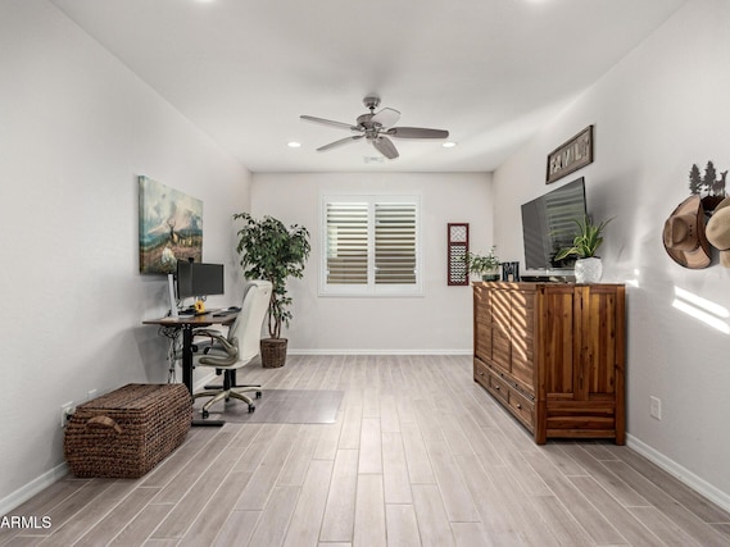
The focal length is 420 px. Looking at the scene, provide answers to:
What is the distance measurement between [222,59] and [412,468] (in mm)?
3046

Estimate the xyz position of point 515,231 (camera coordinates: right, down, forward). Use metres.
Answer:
(1.91, -0.54, 5.34)

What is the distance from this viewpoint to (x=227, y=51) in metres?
2.93

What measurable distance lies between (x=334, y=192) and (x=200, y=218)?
232 cm

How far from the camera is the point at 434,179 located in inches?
249

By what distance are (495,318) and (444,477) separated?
1.86 metres

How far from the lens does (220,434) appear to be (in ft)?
10.4

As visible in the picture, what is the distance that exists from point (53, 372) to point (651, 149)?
392 cm

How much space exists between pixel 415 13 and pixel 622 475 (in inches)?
118

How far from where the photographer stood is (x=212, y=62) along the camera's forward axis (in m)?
3.07

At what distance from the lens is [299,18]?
255 centimetres

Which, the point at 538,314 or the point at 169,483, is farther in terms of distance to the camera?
the point at 538,314

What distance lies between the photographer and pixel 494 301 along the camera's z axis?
400cm

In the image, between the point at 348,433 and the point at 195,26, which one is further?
the point at 348,433

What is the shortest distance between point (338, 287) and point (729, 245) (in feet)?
15.8

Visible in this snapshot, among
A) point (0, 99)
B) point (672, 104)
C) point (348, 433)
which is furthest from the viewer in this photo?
point (348, 433)

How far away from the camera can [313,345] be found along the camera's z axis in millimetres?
6265

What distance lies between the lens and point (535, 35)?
271 cm

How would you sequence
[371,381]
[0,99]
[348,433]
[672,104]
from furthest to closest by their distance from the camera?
[371,381] > [348,433] > [672,104] > [0,99]

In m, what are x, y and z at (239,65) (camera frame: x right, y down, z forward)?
(-0.92, -1.53, 3.12)

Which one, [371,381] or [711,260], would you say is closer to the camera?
[711,260]

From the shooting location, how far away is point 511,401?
3.47 m

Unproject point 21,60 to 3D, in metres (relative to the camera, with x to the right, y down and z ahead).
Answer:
(-1.81, -1.12, 2.25)
